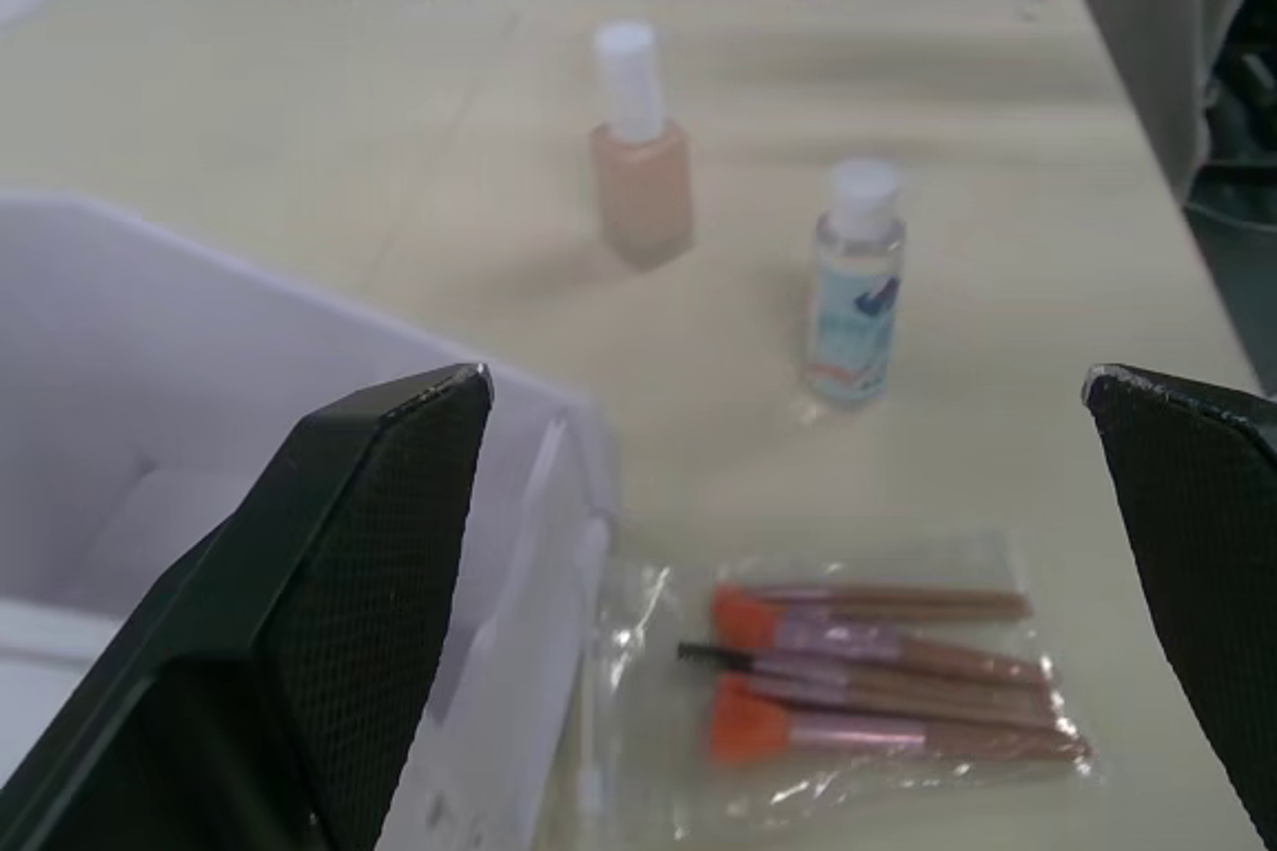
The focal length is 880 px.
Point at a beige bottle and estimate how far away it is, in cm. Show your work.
Pixel: (637, 149)
Edges: (593, 151), (685, 138)
Size in the image = √((685 - 593)² + (151 - 138)²) = 93 px
Physical size ≈ 4.1 cm
Depth = focal length × physical size / size in the image = 880 × 4.1 / 93 = 38.8 cm
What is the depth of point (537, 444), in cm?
26.5
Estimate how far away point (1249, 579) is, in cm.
7.0
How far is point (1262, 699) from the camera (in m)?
0.07
